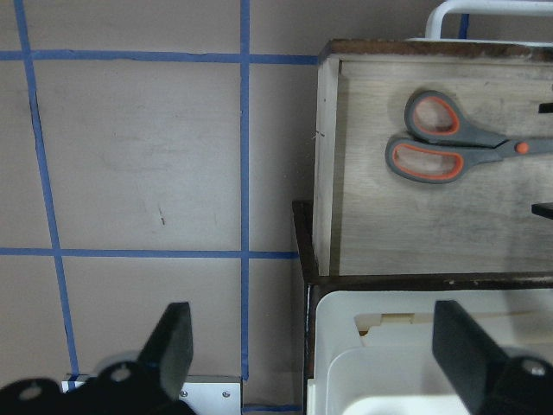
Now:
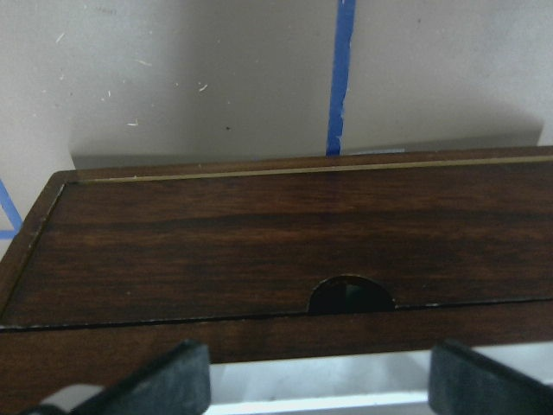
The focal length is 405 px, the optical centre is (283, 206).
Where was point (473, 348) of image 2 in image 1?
on the gripper
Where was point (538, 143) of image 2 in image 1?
out of view
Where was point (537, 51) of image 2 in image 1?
out of view
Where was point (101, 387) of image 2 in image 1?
on the gripper
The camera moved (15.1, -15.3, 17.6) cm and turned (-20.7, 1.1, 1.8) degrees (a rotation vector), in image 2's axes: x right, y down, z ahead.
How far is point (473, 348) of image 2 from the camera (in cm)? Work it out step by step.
Match in image 1: it moves with the camera, so can't triangulate
Estimated depth ≈ 11.2 cm
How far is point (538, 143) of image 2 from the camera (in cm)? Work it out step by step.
Match in image 1: out of view, so can't triangulate
Estimated depth ≈ 29.3 cm
